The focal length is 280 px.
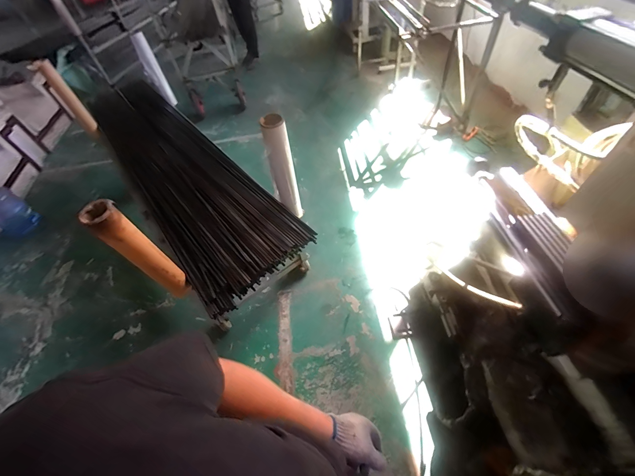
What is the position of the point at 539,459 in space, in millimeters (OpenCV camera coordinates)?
(818, 816, 1038)

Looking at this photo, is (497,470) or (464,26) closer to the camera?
(497,470)

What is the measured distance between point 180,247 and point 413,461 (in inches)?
55.45

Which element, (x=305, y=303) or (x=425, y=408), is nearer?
(x=425, y=408)

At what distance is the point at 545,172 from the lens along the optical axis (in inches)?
56.69

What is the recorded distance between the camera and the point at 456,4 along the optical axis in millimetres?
2075

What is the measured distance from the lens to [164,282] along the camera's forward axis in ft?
3.530

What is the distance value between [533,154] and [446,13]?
1.489m

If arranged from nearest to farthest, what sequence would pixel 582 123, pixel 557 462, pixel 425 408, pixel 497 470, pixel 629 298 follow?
pixel 629 298 → pixel 557 462 → pixel 497 470 → pixel 425 408 → pixel 582 123

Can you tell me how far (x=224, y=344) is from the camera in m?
1.589

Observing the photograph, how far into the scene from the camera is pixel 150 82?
207.7 centimetres

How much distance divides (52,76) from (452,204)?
9.362 feet

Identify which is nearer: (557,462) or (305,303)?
(557,462)

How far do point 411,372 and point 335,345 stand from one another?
1.343 feet

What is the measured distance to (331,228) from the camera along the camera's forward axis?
79.47 inches

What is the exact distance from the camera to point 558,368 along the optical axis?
1.006 m

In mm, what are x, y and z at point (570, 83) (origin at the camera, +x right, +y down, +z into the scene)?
(1551, -950, 1727)

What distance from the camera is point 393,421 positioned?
129.3cm

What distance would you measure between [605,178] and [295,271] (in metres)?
1.474

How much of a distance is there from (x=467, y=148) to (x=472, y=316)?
68.62 inches

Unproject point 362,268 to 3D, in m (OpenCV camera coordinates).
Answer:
(0.292, 0.202, 1.848)

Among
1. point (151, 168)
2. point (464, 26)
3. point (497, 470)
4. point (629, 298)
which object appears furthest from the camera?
point (464, 26)

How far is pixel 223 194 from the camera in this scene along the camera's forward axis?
4.693 feet
